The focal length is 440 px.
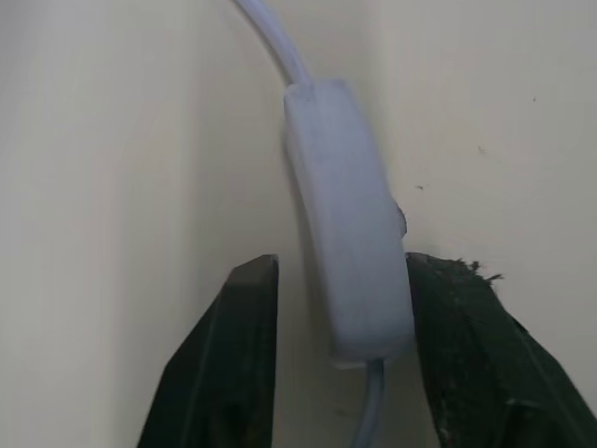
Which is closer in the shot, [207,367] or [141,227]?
[207,367]

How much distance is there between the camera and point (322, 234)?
0.322 ft

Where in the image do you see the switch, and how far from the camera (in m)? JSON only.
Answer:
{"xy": [349, 237], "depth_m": 0.084}

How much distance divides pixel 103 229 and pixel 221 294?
0.060 m

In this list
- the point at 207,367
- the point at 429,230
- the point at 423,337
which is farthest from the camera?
the point at 429,230

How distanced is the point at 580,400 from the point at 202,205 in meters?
0.095

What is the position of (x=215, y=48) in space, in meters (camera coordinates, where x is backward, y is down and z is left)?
(-0.131, -0.052, 0.025)

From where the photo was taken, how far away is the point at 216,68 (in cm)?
12.9

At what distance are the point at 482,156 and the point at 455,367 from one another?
0.060 m

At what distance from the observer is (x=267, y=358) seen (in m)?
0.072

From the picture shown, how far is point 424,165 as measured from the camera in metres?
0.114

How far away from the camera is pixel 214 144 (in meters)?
0.125

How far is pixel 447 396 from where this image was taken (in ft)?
0.250

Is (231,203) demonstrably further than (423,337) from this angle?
Yes

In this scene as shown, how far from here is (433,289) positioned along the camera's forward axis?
8.5 centimetres

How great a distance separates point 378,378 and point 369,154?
47 mm

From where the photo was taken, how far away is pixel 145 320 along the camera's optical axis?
11.9 centimetres

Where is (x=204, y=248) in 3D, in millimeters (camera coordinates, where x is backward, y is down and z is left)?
(-120, 7, 25)
